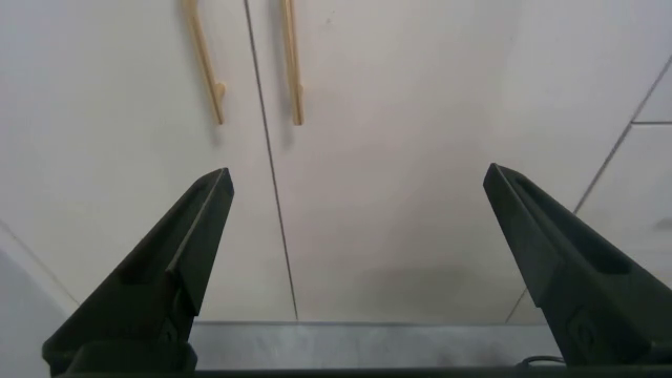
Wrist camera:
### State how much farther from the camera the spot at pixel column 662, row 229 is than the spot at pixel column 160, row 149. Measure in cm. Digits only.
11.4

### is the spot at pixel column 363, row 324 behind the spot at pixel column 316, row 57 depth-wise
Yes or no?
yes

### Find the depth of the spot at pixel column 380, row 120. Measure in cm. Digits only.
35.5

